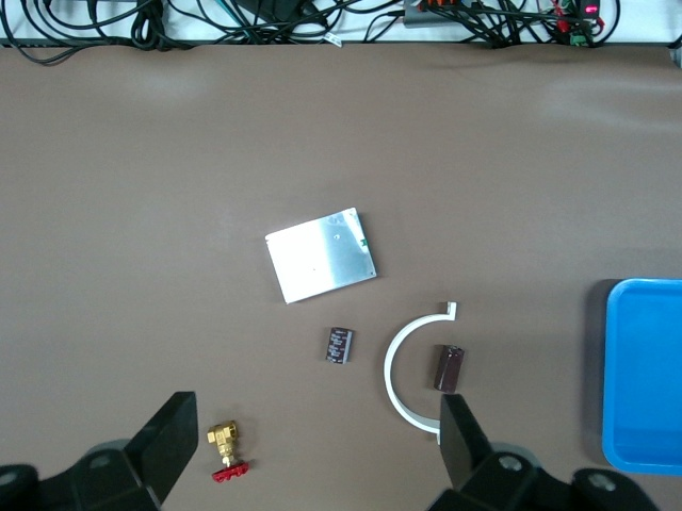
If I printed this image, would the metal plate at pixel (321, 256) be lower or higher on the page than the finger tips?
Higher.

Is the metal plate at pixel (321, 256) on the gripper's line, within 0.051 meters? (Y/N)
Y.

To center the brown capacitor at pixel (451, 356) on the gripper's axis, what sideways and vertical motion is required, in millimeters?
157 millimeters to the right / 105 millimeters down.

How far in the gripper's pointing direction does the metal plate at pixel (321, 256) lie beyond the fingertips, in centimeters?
40.6 centimeters.

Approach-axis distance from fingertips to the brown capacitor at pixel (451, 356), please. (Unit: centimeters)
39.6 centimeters.

